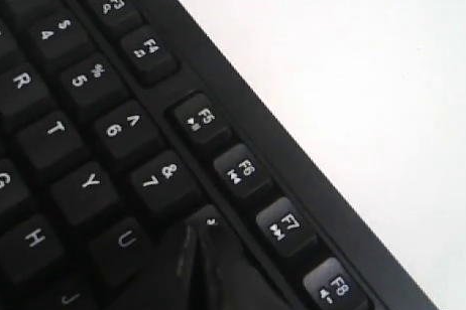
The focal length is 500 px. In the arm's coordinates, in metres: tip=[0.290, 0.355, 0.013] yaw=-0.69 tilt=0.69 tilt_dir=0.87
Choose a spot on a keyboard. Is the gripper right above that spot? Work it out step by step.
Keyboard: at (0, 128)
Where the gripper would land: (195, 289)
Offset right in the picture ≈ -0.055 m
Offset up in the picture ≈ 0.044 m
Picture right, in the arm's axes = (cos(yaw), sin(yaw)) = (cos(-0.69), sin(-0.69)) = (0.771, -0.637)
Picture up, in the arm's axes = (-sin(yaw), cos(yaw)) = (0.637, 0.771)
Move = offset right · picture right + offset up · picture up = -0.055 · (0.771, -0.637) + 0.044 · (0.637, 0.771) = (-0.014, 0.069) m
Goal = tip + move = (0.290, 0.355) + (-0.014, 0.069) = (0.276, 0.424) m
Length of the move = √((-0.014)² + 0.069²) = 0.070 m
Lined up (within 0.02 m)? 0.070 ≥ 0.02, so no
